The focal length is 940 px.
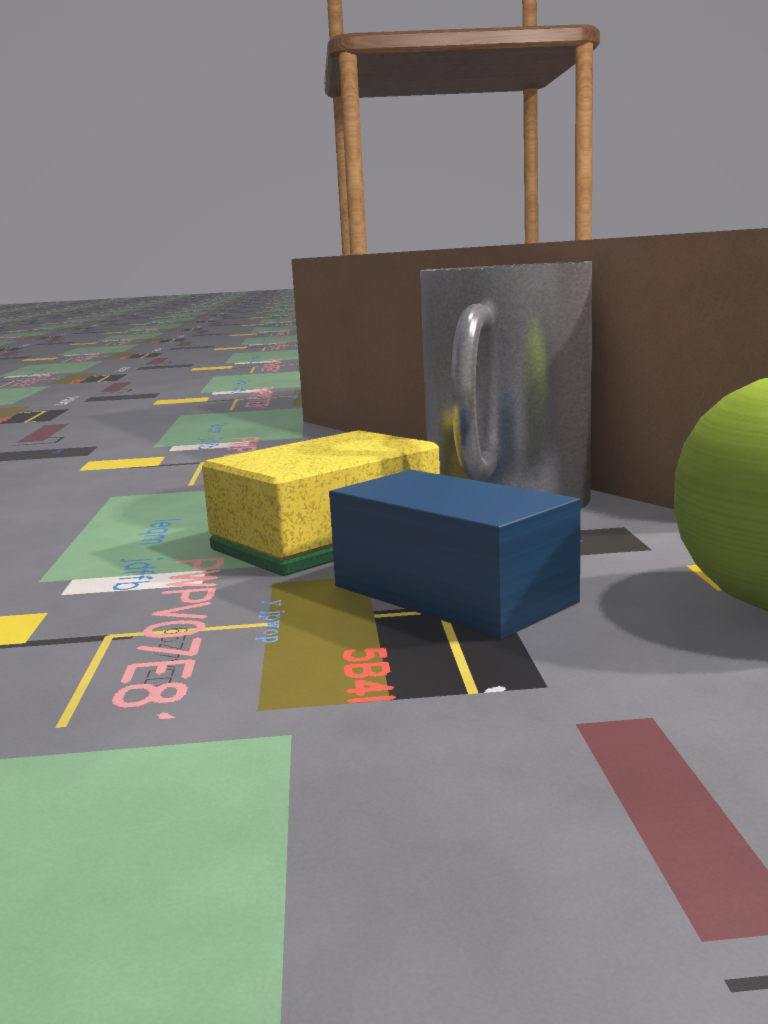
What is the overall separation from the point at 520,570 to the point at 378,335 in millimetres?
342

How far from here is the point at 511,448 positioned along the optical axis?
41.0 cm

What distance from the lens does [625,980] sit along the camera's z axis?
153 millimetres

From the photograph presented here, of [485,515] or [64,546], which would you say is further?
[64,546]

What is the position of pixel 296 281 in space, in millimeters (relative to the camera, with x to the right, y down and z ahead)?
(-64, -168, 682)

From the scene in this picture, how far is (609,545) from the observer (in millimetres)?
377

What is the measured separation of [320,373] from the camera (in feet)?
2.223

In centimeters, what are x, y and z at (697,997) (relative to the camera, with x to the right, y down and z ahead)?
(5.0, 7.7, 14.8)

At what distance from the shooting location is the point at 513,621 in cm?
29.3

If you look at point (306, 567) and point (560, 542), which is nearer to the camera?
point (560, 542)

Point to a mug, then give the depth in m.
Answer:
[511, 374], 0.402 m

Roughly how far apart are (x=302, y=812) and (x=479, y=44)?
1507mm

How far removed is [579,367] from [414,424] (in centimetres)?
18.6

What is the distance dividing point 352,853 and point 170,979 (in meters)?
0.044

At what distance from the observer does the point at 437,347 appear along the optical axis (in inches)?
16.43

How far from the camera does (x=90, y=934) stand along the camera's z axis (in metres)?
0.170

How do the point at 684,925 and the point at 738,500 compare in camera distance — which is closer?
the point at 684,925

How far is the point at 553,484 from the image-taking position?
0.418m
